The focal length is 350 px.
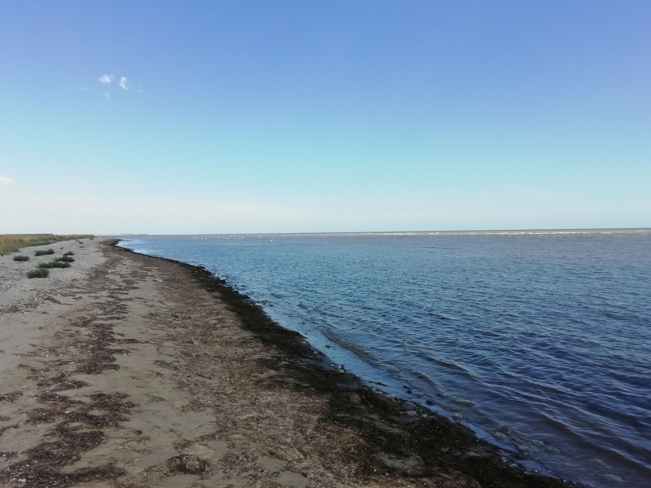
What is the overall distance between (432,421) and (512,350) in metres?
7.55

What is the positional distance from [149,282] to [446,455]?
1035 inches

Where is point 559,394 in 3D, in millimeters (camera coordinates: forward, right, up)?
(10562, 6961, -4511)

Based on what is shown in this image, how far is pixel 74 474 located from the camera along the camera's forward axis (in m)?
5.19

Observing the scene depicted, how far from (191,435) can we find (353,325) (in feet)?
40.4

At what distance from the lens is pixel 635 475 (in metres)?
7.07

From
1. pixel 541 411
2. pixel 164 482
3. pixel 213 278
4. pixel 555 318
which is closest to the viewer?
pixel 164 482

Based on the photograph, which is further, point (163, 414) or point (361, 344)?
point (361, 344)

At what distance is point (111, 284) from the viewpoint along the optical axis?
78.5ft

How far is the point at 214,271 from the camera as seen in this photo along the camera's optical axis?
43.0 m

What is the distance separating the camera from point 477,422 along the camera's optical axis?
29.7 ft

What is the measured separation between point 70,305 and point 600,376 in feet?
71.8

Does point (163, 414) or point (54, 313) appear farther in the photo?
point (54, 313)

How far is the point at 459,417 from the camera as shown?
9221 millimetres

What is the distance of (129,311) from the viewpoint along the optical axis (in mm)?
16973

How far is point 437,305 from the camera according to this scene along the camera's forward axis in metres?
22.8

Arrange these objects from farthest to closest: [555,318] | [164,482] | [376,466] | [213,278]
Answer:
[213,278]
[555,318]
[376,466]
[164,482]

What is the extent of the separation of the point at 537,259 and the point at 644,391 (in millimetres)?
46221

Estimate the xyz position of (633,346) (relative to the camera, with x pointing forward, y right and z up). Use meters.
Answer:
(14.46, 12.53, -4.21)

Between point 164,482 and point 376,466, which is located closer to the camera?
point 164,482

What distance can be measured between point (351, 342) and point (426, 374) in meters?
4.33

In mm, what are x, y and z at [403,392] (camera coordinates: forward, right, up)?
(10722, 2369, -4534)

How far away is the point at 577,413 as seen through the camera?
9.46 meters
